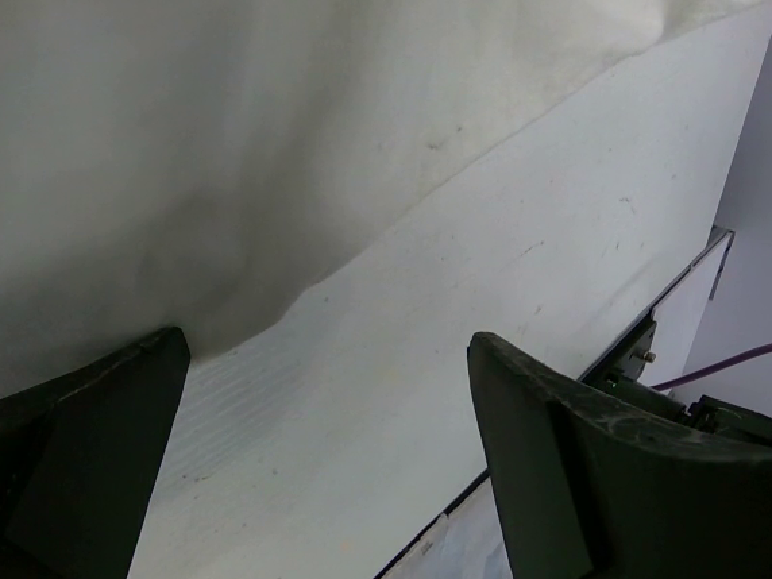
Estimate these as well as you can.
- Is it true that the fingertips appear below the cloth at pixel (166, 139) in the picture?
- Yes.
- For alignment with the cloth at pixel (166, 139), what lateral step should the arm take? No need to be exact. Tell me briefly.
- My estimate is 4 cm left.
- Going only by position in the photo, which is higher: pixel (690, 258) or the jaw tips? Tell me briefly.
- Pixel (690, 258) is higher in the photo.
